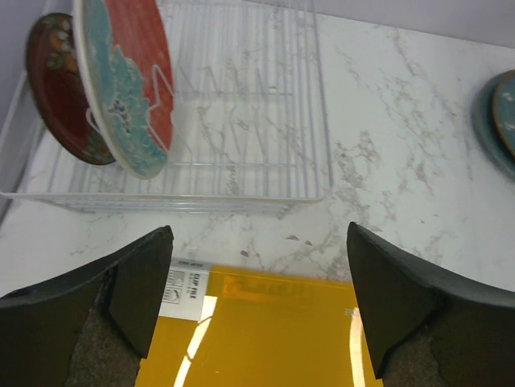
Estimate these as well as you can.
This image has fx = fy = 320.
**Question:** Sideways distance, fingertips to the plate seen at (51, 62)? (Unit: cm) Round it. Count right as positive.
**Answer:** -21

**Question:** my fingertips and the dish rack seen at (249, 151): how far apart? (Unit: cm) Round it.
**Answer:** 29

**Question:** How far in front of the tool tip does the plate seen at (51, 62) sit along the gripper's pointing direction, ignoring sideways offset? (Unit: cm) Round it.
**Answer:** 22

